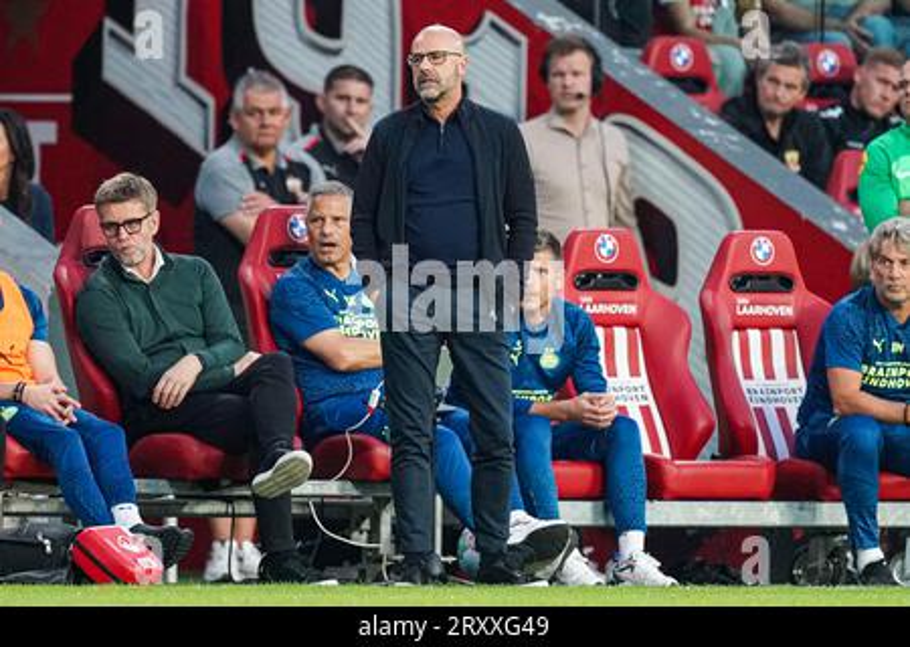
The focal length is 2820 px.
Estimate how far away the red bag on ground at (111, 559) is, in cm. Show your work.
Endpoints: (70, 555), (161, 558)
Actual span: about 32.0 cm
Span in pixels = sqrt((161 - 70)^2 + (558 - 555)^2) = 91 px
Distance = focal length * actual span / span in pixels = 2820 * 32.0 / 91 = 991.6 cm
